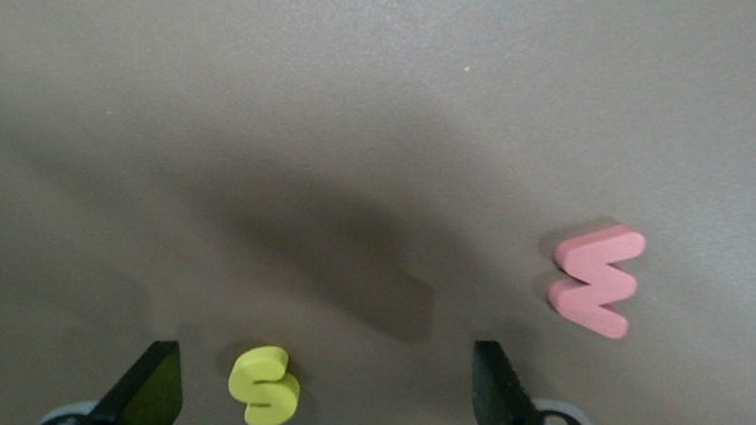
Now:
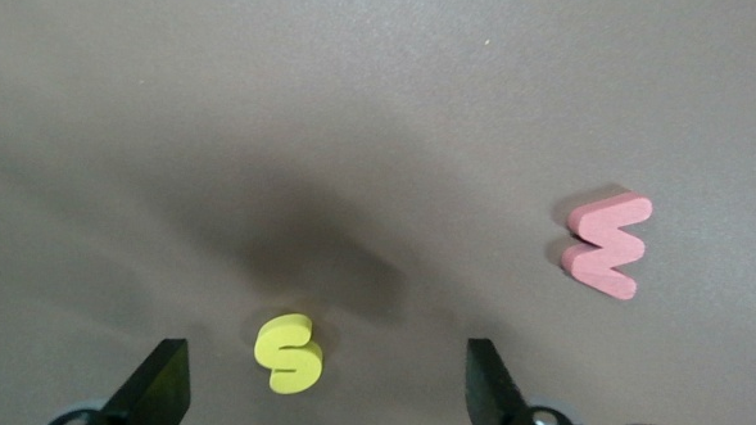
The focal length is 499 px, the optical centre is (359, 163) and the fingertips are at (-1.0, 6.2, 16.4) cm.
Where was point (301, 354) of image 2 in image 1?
[275, 389]
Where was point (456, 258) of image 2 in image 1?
[437, 292]
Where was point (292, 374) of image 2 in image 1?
[266, 408]
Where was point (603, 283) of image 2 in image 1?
[592, 320]
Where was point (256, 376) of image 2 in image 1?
[231, 409]
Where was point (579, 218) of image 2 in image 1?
[566, 253]
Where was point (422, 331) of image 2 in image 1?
[403, 365]
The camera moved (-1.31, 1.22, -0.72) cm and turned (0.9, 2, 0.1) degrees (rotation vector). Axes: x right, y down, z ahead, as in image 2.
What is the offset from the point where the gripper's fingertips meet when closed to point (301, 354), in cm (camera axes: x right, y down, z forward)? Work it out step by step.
Same point in image 1: (275, 389)
Lens distortion: small
Without the rotation = (275, 389) rotated by (-0.9, -2, -0.1) degrees = (257, 400)
Disparity in y = 400 - 354 = 46 px
Pixels from centre = 400 - 163 = 237 px
Depth = (focal length · move down - pixels from centre · move ahead) / disparity = (499 · 1.22 - 237 · (-0.72)) / 46 = (608.78 - (-170.64)) / 46 = 779.42 / 46 = 16.9 cm
Right of the camera = (x - centre x) · depth / focal length = (301 - 359) · 16.9 / 499 = -2.0 cm
Down from the camera = (y - centre y) · depth / focal length = (354 - 163) · 16.9 / 499 = 6.5 cm
From the fingertips = (right, down, depth) - fingertips = (-2.0, 6.5, 16.9) - (-1.0, 6.2, 16.4) = (-1.0, 0.3, 0.5) cm
Between the fingers? maybe
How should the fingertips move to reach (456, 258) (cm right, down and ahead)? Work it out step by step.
Same point in image 1: (437, 292)
Lens distortion: small
Without the rotation = (437, 292) rotated by (-0.9, -2, -0.1) degrees = (420, 300)
Disparity in y = 300 - 258 = 42 px
Pixels from centre = 300 - 163 = 137 px
Depth = (focal length · move down - pixels from centre · move ahead) / disparity = (499 · 1.22 - 137 · (-0.72)) / 42 = (608.78 - (-98.64)) / 42 = 707.42 / 42 = 16.8 cm
Right of the camera = (x - centre x) · depth / focal length = (456 - 359) · 16.8 / 499 = 3.3 cm
Down from the camera = (y - centre y) · depth / focal length = (258 - 163) · 16.8 / 499 = 3.2 cm
From the fingertips = (right, down, depth) - fingertips = (3.3, 3.2, 16.8) - (-1.0, 6.2, 16.4) = (4.3, -3.0, 0.4) cm
Between the fingers? no
